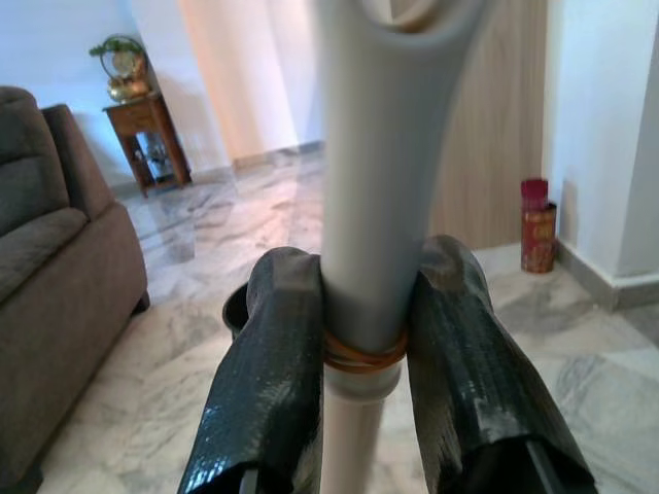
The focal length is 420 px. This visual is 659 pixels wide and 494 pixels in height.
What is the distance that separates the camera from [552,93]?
125.1 cm

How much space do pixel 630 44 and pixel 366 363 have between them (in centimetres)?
115.0

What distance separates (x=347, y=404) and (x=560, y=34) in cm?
137.9

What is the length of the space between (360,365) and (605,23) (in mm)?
1220

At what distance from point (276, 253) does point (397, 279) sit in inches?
1.10

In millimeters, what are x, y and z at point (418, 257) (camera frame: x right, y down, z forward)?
(17, 2, 81)

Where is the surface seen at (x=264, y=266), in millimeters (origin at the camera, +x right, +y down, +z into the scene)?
(-14, 4, 89)

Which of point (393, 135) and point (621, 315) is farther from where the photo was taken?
point (621, 315)

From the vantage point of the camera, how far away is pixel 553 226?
1.288 metres

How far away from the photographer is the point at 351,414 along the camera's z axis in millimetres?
103

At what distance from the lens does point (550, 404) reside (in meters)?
0.066

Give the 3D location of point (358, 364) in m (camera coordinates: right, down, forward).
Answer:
(0.006, 0.025, 0.088)

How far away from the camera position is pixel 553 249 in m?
1.331

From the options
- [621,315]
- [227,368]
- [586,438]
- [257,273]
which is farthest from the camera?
[621,315]

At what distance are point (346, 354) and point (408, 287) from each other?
0.020 m

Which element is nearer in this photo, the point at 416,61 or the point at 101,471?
the point at 416,61

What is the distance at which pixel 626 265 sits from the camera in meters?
1.097

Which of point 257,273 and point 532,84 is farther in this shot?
point 532,84

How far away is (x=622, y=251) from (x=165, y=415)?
4.293 ft

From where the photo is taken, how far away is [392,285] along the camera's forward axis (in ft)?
0.262

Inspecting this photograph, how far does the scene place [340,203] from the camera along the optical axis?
7.3 cm

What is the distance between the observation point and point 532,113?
1.313 metres

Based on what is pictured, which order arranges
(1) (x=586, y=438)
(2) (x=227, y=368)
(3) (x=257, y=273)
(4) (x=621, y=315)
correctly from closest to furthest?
(2) (x=227, y=368), (3) (x=257, y=273), (1) (x=586, y=438), (4) (x=621, y=315)
